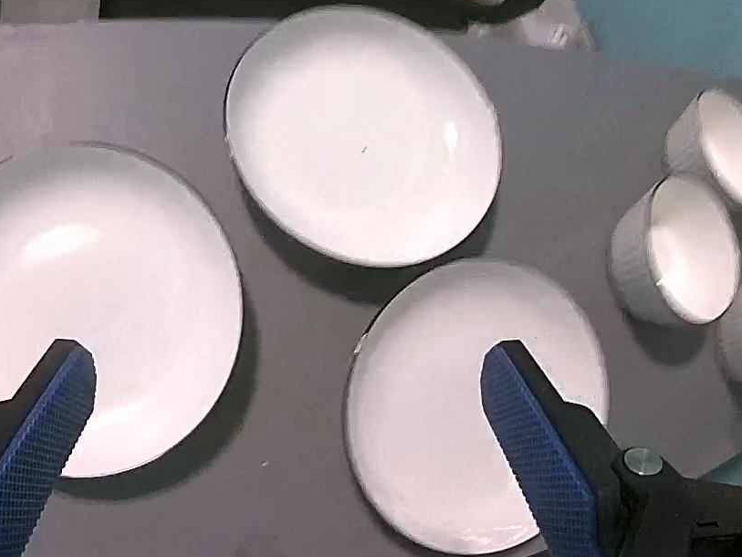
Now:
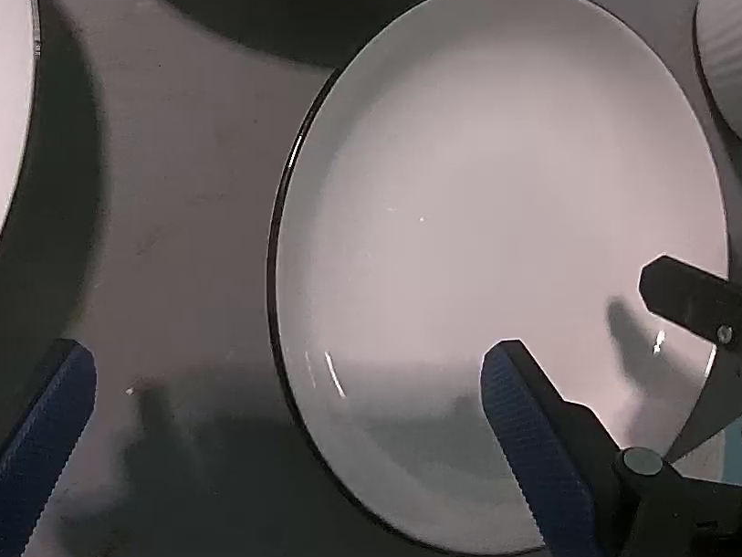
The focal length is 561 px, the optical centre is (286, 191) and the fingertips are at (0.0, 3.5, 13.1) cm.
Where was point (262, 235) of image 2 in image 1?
[338, 390]
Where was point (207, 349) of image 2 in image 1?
[303, 447]
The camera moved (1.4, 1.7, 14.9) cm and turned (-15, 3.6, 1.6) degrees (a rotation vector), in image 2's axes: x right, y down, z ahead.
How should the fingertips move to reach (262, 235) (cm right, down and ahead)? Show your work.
Same point in image 1: (338, 390)
Lens distortion: too large to triangulate
Estimated depth ≈ 14.0 cm
Right of the camera = (x − centre x) × depth ÷ focal length = (262 − 286) × 14.0 ÷ 561 = -0.6 cm
Down from the camera = (y − centre y) × depth ÷ focal length = (235 − 191) × 14.0 ÷ 561 = 1.1 cm
Offset = (right, down, depth) − fingertips = (-0.6, 1.1, 14.0) − (0.0, 3.5, 13.1) = (-0.6, -2.4, 0.9) cm
Is that point where the fingertips would close? no
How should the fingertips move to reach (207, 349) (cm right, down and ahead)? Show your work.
Same point in image 1: (303, 447)
Lens distortion: too large to triangulate
Estimated depth ≈ 13.4 cm
Right of the camera ≈ -2.0 cm
Down from the camera ≈ 3.9 cm
Offset = (right, down, depth) − fingertips = (-2.0, 3.9, 13.4) − (0.0, 3.5, 13.1) = (-2.0, 0.4, 0.3) cm
Is that point where the fingertips would close? yes
